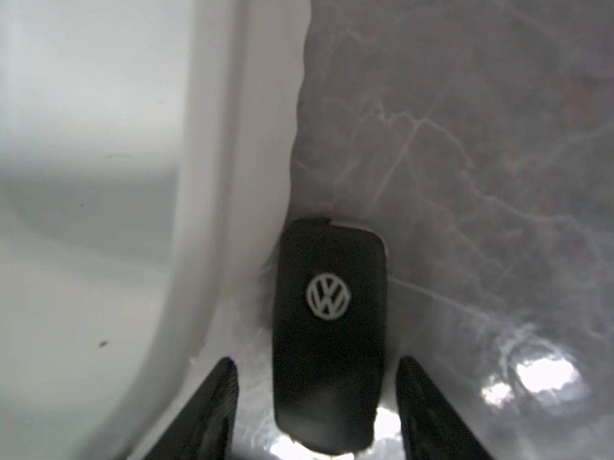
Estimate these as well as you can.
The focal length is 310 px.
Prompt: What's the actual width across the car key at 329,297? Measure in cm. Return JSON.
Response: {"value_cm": 3.2}

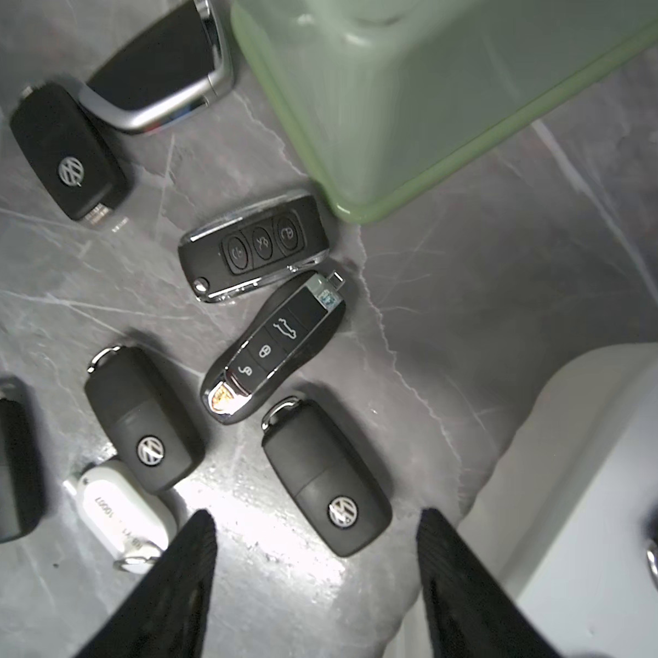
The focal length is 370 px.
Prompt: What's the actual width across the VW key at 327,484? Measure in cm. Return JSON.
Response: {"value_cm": 3.5}

